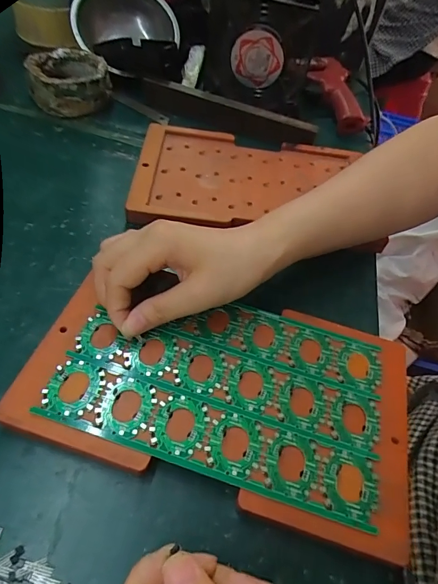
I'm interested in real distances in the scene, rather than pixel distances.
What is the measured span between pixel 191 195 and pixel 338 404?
0.224 m

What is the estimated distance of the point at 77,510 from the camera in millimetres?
211

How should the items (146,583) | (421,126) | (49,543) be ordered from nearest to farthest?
(146,583) < (49,543) < (421,126)

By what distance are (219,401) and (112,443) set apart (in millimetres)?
67

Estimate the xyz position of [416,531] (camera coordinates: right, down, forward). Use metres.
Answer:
(0.131, 0.159, 0.258)

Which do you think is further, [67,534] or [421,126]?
[421,126]

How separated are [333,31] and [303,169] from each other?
0.271 meters

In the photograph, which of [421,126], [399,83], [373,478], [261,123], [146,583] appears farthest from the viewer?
[399,83]

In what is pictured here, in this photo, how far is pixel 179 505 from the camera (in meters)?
0.217

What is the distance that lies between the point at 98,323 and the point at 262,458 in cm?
13.8

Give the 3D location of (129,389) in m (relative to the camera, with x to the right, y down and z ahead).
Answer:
(-0.055, 0.060, 0.240)

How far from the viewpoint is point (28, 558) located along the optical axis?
0.643ft

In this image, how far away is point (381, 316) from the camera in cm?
79.6

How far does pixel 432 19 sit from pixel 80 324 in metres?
1.395

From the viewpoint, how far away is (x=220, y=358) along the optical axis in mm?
261

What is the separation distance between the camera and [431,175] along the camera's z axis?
298mm

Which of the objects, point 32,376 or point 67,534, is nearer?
point 67,534

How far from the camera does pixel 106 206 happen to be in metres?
0.354

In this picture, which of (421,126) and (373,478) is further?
(421,126)

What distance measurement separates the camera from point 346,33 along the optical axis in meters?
0.550

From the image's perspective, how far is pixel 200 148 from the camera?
0.405m

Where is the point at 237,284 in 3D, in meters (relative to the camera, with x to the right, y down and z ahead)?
(0.012, -0.005, 0.254)

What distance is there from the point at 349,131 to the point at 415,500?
0.406 m
